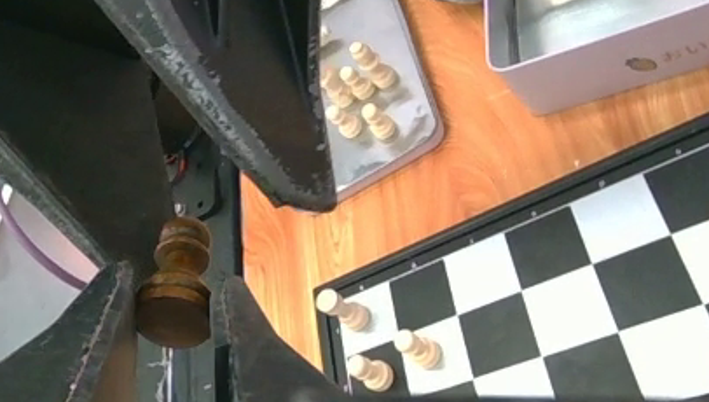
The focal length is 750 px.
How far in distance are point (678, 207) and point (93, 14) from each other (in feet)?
0.94

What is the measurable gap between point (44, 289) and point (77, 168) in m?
0.57

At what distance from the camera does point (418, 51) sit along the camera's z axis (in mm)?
539

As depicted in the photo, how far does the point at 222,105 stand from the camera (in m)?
0.14

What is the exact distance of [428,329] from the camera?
1.374 feet

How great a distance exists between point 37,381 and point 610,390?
315mm

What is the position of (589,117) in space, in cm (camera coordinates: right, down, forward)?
(12.5, -4.6, 44.5)

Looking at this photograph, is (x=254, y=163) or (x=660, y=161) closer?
(x=254, y=163)

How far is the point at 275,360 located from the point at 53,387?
27mm

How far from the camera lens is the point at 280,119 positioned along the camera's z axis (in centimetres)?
14.4

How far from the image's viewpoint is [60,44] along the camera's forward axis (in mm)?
191

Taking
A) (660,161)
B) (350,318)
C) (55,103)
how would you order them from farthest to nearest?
(350,318), (660,161), (55,103)

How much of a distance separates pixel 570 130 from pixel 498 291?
106 mm

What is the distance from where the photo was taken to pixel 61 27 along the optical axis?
18.9 centimetres

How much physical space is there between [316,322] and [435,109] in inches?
6.23

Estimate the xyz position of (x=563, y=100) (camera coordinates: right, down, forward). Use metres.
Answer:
(0.113, -0.056, 0.447)

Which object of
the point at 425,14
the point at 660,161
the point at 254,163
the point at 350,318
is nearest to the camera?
the point at 254,163

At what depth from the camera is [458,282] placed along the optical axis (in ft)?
1.38

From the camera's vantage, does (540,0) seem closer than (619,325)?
No

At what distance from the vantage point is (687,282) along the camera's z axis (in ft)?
1.18

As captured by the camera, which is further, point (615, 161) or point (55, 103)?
point (615, 161)

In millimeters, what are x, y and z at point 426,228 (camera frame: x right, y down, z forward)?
(41, 16, 473)

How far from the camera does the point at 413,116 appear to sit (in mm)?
514
